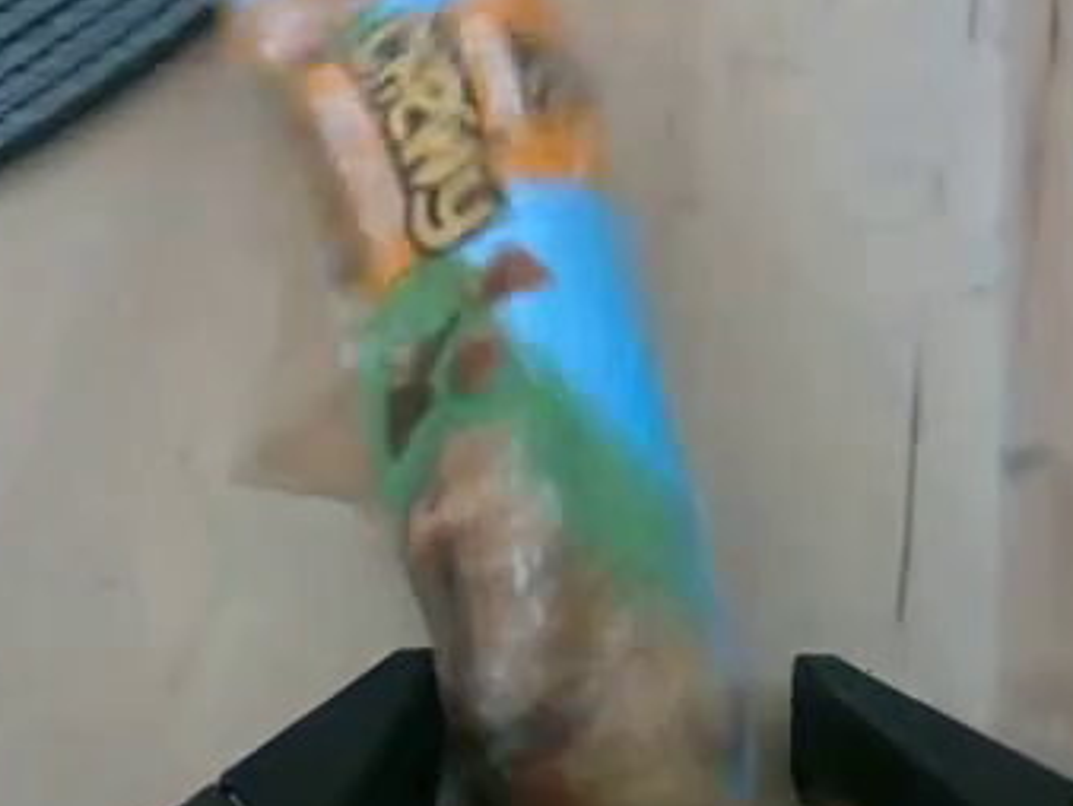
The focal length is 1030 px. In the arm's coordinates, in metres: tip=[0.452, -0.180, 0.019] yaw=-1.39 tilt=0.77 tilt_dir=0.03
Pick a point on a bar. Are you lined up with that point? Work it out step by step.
Bar: pixel (560, 509)
Going straight down, the gripper lands at: (614, 697)
Error right in the picture ≈ -0.009 m
Error up in the picture ≈ 0.012 m
Picture right, in the arm's axes = (cos(yaw), sin(yaw)) = (cos(-1.39), sin(-1.39)) = (0.180, -0.984)
Picture up, in the arm's axes = (-sin(yaw), cos(yaw)) = (0.984, 0.180)
Move = error right × picture right + error up × picture up = -0.009 × (0.180, -0.984) + 0.012 × (0.984, 0.180) = (0.010, 0.011) m
Target = tip + move = (0.452, -0.180) + (0.010, 0.011) = (0.462, -0.169) m
Distance to move = √(0.010² + 0.011²) = 0.015 m
Lined up (within 0.02 m)? 0.015 < 0.02, so yes
